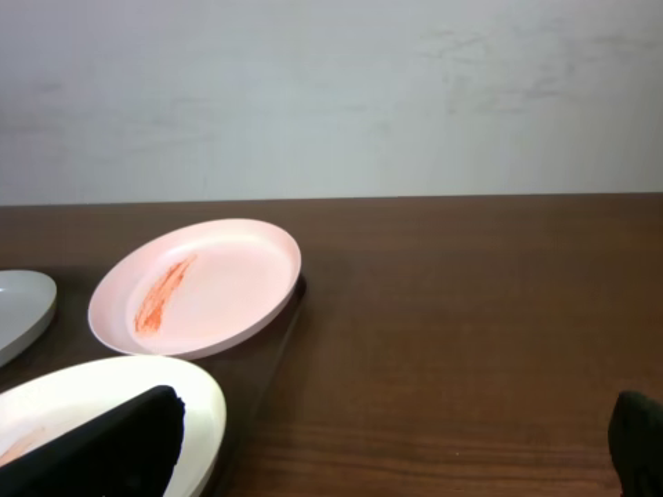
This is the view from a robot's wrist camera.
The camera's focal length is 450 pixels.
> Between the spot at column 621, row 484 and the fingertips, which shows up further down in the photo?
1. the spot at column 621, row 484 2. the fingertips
1
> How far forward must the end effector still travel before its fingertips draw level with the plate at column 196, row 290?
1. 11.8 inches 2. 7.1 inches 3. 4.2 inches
1
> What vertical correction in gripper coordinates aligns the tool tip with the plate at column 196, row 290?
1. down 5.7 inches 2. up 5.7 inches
1
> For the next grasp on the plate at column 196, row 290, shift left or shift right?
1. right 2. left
2
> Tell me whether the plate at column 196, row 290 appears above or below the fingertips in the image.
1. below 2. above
2
